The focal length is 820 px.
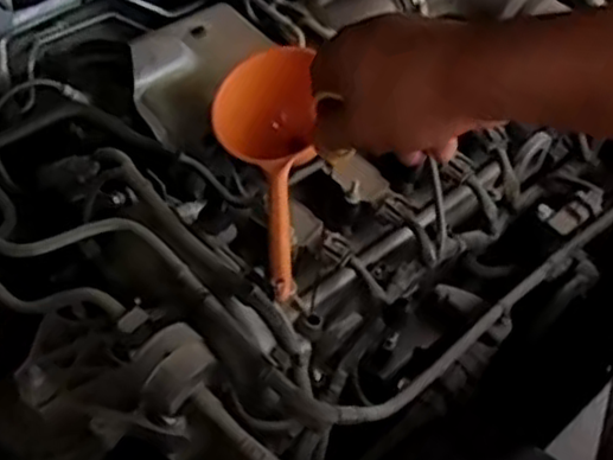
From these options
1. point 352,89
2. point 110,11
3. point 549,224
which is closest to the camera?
point 352,89

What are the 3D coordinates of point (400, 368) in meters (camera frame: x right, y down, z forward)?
(0.078, 0.115, 0.687)

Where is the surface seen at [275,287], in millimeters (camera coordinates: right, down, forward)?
(-23, 43, 614)

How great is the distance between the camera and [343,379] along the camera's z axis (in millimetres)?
636

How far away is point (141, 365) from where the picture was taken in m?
0.55

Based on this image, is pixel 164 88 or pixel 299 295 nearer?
pixel 299 295

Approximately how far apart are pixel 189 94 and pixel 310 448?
1.141 feet

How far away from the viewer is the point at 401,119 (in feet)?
1.33

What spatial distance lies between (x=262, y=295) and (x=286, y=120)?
0.20 m

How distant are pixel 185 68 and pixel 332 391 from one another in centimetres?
33.0

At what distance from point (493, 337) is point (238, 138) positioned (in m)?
0.26

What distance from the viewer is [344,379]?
636mm

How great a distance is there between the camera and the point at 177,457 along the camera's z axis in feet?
2.09

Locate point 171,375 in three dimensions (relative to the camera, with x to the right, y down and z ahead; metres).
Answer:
(-0.089, 0.096, 0.542)

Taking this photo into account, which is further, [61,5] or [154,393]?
[61,5]

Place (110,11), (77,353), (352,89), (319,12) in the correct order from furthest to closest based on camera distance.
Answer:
(110,11) > (319,12) > (77,353) > (352,89)

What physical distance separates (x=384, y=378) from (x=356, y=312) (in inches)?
2.78

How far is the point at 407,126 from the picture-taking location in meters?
0.41

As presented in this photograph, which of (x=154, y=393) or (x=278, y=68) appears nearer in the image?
(x=154, y=393)

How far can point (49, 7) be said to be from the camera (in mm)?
875

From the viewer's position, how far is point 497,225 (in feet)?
2.42

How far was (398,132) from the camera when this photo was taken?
16.42 inches

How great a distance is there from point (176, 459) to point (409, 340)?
0.21m
